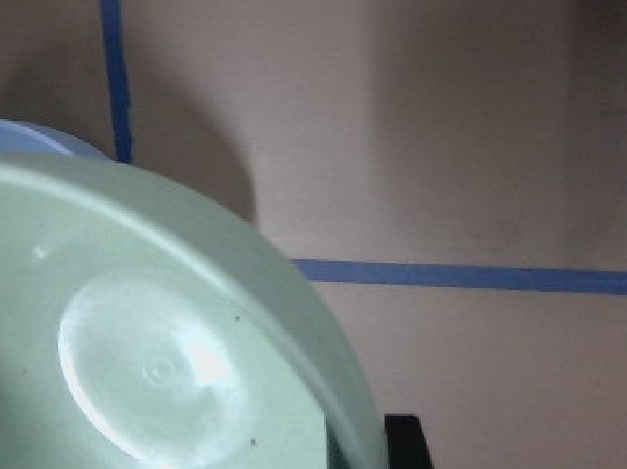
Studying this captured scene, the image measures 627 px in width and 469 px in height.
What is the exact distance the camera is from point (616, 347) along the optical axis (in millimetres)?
313

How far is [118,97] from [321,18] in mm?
101

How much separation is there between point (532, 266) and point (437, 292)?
0.136 ft

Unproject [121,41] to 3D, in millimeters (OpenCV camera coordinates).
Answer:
(-85, -86, 330)

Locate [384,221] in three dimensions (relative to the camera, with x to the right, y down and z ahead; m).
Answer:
(0.031, -0.006, 0.323)

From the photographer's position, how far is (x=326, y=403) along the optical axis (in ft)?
0.406

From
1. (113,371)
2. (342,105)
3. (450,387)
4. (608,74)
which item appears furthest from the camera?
(450,387)

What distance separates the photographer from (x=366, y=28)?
0.989 feet

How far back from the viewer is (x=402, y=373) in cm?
34.1

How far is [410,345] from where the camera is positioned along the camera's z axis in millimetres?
336

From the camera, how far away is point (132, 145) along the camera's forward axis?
0.343m

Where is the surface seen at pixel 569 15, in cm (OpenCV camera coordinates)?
(9.8, -8.4, 28.1)

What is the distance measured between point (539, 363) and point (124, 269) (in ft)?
0.678

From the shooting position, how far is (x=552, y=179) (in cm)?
30.0

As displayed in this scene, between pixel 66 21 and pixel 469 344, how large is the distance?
22.9 cm

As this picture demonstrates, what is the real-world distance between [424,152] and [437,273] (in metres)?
0.053

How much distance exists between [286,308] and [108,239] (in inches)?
2.31

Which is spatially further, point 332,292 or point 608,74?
point 332,292

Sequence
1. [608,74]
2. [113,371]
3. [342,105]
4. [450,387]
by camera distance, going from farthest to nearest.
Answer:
1. [450,387]
2. [342,105]
3. [608,74]
4. [113,371]

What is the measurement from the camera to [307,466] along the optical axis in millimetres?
176

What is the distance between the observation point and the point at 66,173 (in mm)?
133

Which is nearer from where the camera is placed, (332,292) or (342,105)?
(342,105)
